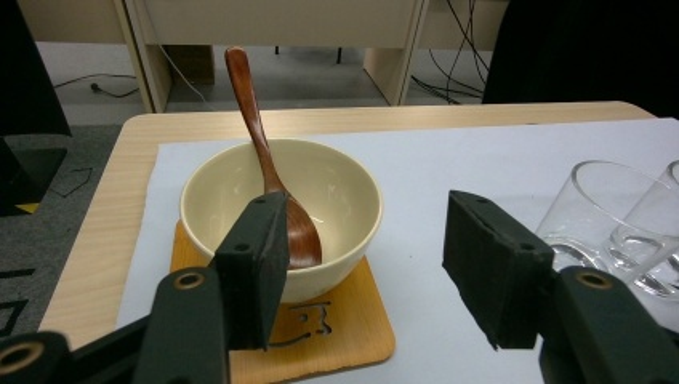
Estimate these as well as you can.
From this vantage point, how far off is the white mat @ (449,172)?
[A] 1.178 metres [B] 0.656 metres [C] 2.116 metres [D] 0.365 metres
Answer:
[D] 0.365 metres
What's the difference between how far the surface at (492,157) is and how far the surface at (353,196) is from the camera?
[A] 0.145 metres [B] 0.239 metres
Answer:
[A] 0.145 metres
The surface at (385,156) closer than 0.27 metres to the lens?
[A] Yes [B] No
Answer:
[B] No
